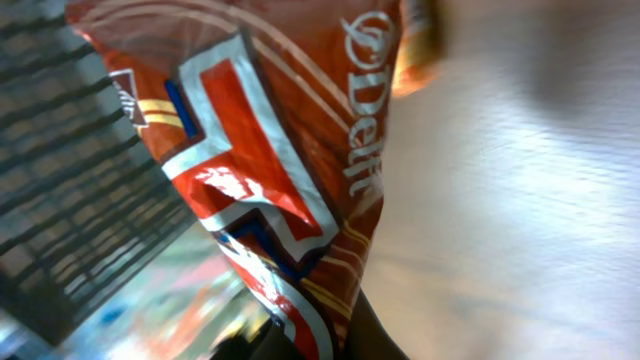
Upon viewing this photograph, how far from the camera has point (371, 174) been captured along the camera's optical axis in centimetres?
7.3

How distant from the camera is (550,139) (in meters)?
0.148

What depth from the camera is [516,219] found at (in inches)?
7.20

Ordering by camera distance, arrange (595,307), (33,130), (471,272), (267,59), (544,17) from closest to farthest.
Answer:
(267,59) < (544,17) < (595,307) < (471,272) < (33,130)

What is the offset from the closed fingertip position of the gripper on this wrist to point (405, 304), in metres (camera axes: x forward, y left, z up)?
(0.229, -0.089, -0.091)

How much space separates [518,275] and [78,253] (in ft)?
1.423

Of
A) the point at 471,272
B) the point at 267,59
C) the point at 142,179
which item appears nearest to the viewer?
the point at 267,59

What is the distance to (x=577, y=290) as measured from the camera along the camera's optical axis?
0.590ft

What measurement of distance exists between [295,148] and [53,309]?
43.6 centimetres

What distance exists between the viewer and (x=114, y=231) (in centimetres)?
39.5

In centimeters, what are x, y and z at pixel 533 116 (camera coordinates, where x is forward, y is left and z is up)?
(14.8, -9.9, 2.9)

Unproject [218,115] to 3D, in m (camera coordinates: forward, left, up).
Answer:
(0.067, 0.020, 0.013)

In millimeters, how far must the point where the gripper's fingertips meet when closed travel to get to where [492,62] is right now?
131

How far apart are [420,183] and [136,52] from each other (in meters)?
0.190

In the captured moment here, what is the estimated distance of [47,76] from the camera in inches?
12.17

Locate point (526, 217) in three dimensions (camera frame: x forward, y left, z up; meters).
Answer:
(0.178, -0.116, -0.021)

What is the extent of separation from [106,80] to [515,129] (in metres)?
0.387

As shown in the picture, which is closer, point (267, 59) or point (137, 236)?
point (267, 59)

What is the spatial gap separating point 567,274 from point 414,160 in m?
0.106

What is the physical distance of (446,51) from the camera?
16.0cm

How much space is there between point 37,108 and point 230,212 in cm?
35.6

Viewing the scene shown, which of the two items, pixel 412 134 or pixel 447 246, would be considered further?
pixel 447 246

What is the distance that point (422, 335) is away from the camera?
33.3 centimetres

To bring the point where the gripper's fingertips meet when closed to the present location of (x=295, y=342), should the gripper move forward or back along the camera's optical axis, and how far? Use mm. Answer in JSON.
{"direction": "back", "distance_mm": 34}

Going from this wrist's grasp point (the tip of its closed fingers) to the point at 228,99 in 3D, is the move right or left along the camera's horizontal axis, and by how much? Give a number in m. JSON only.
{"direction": "left", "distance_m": 0.018}

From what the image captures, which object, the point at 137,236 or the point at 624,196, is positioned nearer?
the point at 624,196

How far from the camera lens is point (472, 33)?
147 millimetres
